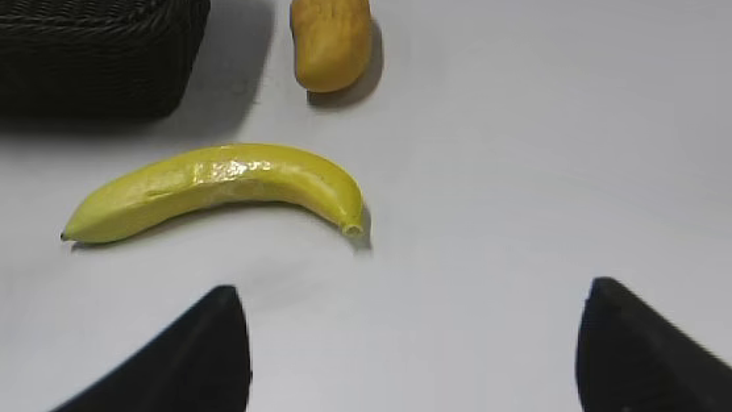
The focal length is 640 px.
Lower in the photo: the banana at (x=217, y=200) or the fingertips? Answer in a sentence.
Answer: The fingertips are lower in the photo.
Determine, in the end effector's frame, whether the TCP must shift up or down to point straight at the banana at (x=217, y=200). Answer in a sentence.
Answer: In gripper coordinates, pointing straight at the banana at (x=217, y=200) requires the gripper to move down.
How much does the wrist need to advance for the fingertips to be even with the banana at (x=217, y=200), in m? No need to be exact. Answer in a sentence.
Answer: The remaining forward travel before the fingers are even with the banana at (x=217, y=200) is 0.28m.
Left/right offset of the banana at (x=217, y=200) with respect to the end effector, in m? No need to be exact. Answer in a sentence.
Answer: To be in line with the banana at (x=217, y=200), the fingertips should slide 0.12m to the left.
